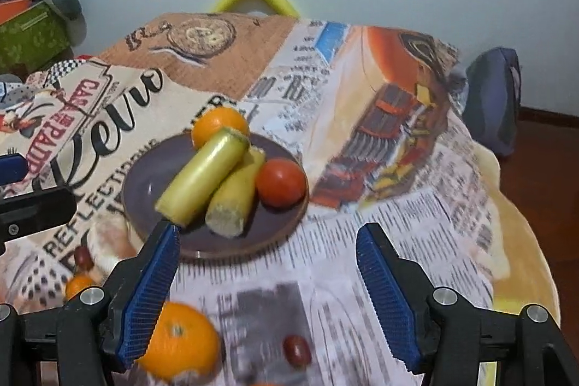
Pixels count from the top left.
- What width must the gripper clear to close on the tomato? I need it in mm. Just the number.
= 50
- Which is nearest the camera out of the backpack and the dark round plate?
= dark round plate
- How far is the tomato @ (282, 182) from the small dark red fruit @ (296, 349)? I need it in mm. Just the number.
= 155
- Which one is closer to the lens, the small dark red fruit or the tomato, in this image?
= small dark red fruit
